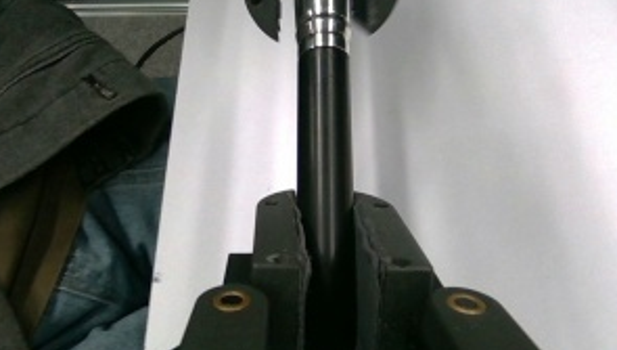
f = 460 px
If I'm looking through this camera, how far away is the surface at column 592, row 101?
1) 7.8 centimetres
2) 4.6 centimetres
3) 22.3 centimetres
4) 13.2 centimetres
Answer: 3
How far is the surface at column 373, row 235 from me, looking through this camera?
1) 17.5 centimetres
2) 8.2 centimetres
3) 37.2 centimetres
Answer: 2
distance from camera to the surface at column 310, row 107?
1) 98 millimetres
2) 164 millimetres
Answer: 1
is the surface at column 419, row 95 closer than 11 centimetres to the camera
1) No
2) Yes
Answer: 1
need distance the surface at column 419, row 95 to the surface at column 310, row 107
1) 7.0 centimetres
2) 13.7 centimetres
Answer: 2
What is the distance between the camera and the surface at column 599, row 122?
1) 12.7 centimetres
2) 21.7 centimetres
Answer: 2
